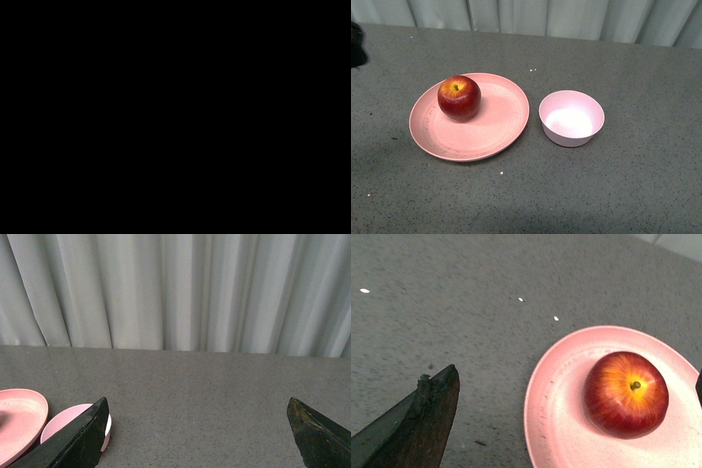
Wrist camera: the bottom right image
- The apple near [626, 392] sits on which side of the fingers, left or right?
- right
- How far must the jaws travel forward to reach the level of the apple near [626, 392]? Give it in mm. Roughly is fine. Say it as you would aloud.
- one hundred five millimetres
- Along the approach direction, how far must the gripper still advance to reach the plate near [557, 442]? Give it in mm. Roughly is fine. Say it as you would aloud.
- one hundred millimetres
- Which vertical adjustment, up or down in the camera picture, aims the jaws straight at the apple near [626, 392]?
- down
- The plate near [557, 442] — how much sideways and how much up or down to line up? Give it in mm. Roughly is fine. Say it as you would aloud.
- left: two millimetres, then down: one hundred sixty-seven millimetres
